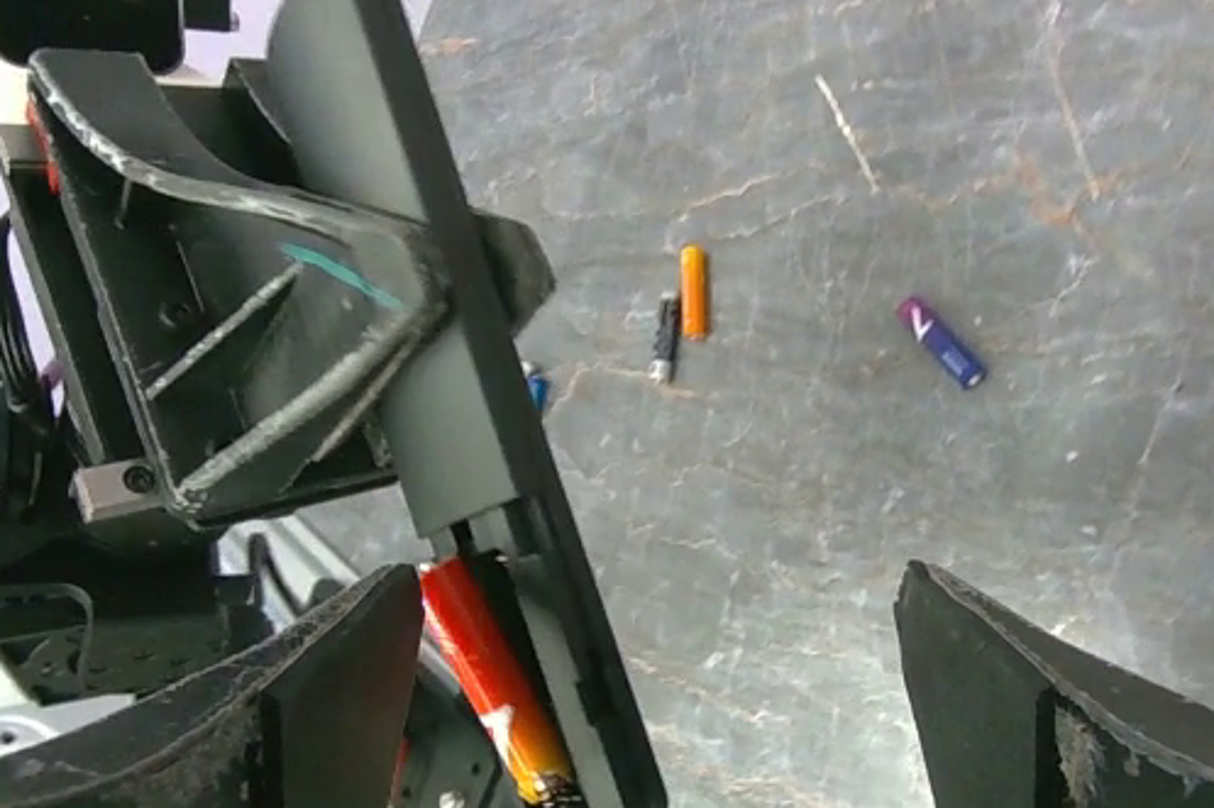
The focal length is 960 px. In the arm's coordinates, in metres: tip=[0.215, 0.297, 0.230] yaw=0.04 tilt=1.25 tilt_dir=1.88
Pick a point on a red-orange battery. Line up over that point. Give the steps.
Red-orange battery: at (460, 621)
Going straight down, the gripper lands at: (1079, 659)
Error right in the image ≈ -0.031 m
Error up in the image ≈ -0.004 m
Image right, in the arm's axes = (cos(yaw), sin(yaw)) = (cos(0.04), sin(0.04)) = (0.999, 0.040)
Image up, in the arm's axes = (-sin(yaw), cos(yaw)) = (-0.040, 0.999)
Move = error right * image right + error up * image up = -0.031 * (0.999, 0.040) + (-0.004) * (-0.040, 0.999) = (-0.031, -0.005) m
Goal = tip + move = (0.215, 0.297) + (-0.031, -0.005) = (0.184, 0.292) m
Distance to move = sqrt((-0.031)^2 + (-0.005)^2) = 0.031 m
Lined up before moving (within 0.02 m)? 0.031 >= 0.02, so no
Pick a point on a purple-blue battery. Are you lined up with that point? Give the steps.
Purple-blue battery: at (914, 311)
Going straight down, the gripper lands at: (1079, 659)
Error right in the image ≈ -0.040 m
Error up in the image ≈ 0.132 m
Image right, in the arm's axes = (cos(yaw), sin(yaw)) = (cos(0.04), sin(0.04)) = (0.999, 0.040)
Image up, in the arm's axes = (-sin(yaw), cos(yaw)) = (-0.040, 0.999)
Move = error right * image right + error up * image up = -0.040 * (0.999, 0.040) + 0.132 * (-0.040, 0.999) = (-0.045, 0.130) m
Goal = tip + move = (0.215, 0.297) + (-0.045, 0.130) = (0.170, 0.427) m
Distance to move = sqrt((-0.045)^2 + 0.130^2) = 0.138 m
Lined up (within 0.02 m)? 0.138 >= 0.02, so no
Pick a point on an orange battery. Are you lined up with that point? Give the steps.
Orange battery: at (692, 259)
Going straight down, the gripper lands at: (1079, 659)
Error right in the image ≈ -0.144 m
Error up in the image ≈ 0.189 m
Image right, in the arm's axes = (cos(yaw), sin(yaw)) = (cos(0.04), sin(0.04)) = (0.999, 0.040)
Image up, in the arm's axes = (-sin(yaw), cos(yaw)) = (-0.040, 0.999)
Move = error right * image right + error up * image up = -0.144 * (0.999, 0.040) + 0.189 * (-0.040, 0.999) = (-0.151, 0.183) m
Goal = tip + move = (0.215, 0.297) + (-0.151, 0.183) = (0.064, 0.480) m
Distance to move = sqrt((-0.151)^2 + 0.183^2) = 0.237 m
Lined up (within 0.02 m)? 0.237 >= 0.02, so no
